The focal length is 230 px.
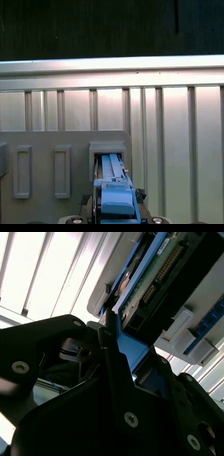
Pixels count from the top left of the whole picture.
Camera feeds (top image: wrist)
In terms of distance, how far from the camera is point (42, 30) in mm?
1069

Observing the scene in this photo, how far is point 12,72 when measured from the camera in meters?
0.265

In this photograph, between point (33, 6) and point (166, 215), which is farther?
point (33, 6)

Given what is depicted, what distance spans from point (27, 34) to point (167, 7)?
697 mm

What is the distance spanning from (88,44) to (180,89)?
2.884ft

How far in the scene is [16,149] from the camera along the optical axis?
0.824 feet

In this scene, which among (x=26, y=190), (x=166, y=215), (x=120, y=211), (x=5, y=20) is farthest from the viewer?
(x=5, y=20)

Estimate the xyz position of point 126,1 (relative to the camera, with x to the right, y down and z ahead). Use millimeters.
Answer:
(71, -534, 1089)

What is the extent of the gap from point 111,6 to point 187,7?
0.372 m

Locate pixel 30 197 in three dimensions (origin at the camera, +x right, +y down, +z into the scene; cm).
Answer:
(-9.6, 10.0, 26.0)

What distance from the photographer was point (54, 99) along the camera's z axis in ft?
0.886

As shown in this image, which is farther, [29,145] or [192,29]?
[192,29]

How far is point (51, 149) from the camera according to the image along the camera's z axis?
261 millimetres

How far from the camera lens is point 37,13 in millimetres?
1066

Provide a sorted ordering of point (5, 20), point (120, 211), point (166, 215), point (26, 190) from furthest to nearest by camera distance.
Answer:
point (5, 20), point (166, 215), point (26, 190), point (120, 211)

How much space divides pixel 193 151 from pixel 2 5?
1153mm

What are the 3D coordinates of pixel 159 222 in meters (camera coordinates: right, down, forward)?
(0.023, 0.054, 0.111)

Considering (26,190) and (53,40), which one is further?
(53,40)

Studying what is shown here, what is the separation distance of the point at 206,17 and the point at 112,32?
18.46 inches

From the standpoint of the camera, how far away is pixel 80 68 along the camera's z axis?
270 millimetres

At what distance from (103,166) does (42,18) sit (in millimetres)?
1060

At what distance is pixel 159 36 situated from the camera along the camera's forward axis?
1.102m

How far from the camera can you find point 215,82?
0.282 metres
